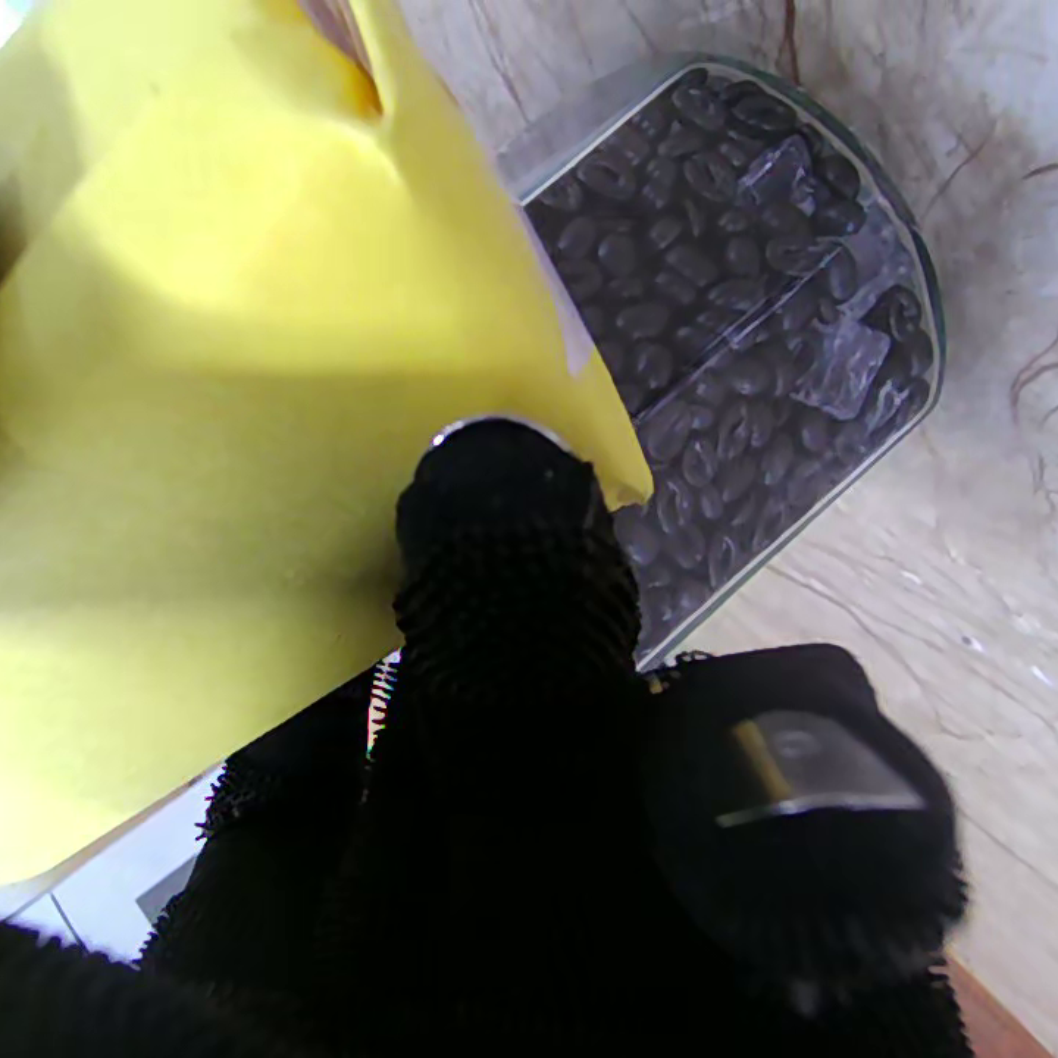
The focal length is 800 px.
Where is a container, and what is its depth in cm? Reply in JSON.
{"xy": [723, 225], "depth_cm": 14.8}
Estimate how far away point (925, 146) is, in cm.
14.8
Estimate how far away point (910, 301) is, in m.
0.158
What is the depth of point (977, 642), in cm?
23.7
